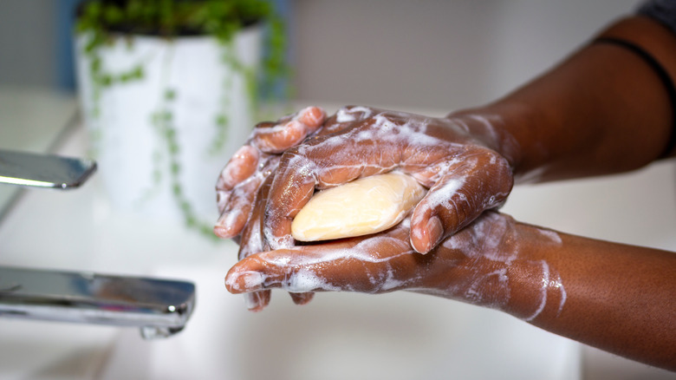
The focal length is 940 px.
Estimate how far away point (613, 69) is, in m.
0.689
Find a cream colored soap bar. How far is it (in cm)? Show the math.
Position in the image: (357, 207)
Edge pixels: (291, 228), (423, 188)
Span in pixels = √((423 - 291)² + (228 - 188)²) = 138 px
True span ≈ 6.9 cm
Distance from the camera = focal length × true span / span in pixels = 940 × 6.9 / 138 = 47.0 cm
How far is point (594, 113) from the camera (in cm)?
66.4
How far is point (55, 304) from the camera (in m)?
0.515
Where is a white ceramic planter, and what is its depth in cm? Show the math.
Position in the image: (188, 118)
Edge pixels: (131, 208), (202, 36)
Span in pixels = √((202 - 131)² + (208 - 36)²) = 186 px
True span ≈ 14.8 cm
Distance from the camera = focal length × true span / span in pixels = 940 × 14.8 / 186 = 74.8 cm
